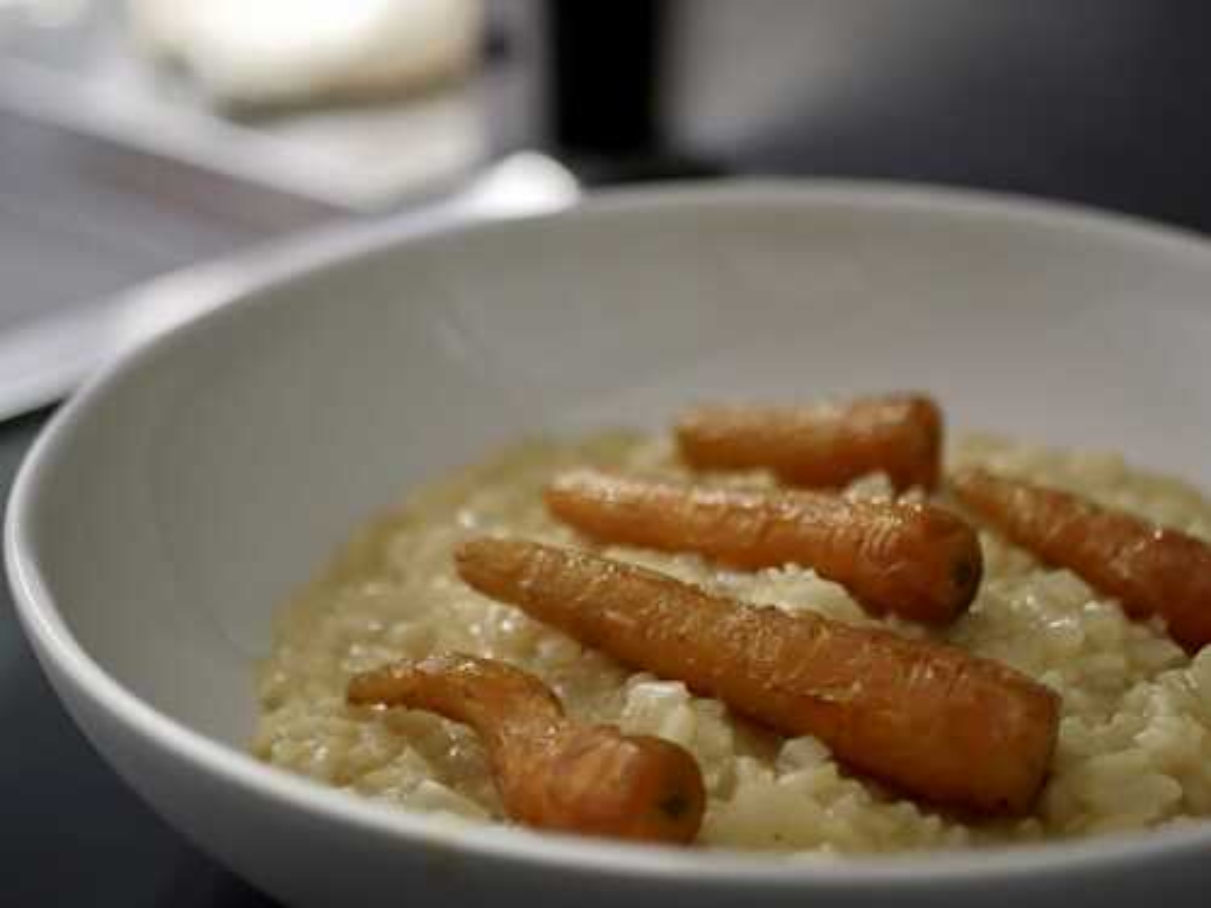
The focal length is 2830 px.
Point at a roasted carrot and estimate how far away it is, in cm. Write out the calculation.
Position in the image: (800, 674)
Opposite edges: (461, 553), (1047, 761)
Span in pixels = sqrt((1047 - 461)^2 + (761 - 553)^2) = 622 px
Physical span: about 8.3 cm
Distance from the camera = focal length * physical span / span in pixels = 2830 * 8.3 / 622 = 37.8 cm
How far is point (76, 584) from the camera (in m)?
0.41
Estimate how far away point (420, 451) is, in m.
0.50
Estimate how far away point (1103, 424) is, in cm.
49.9
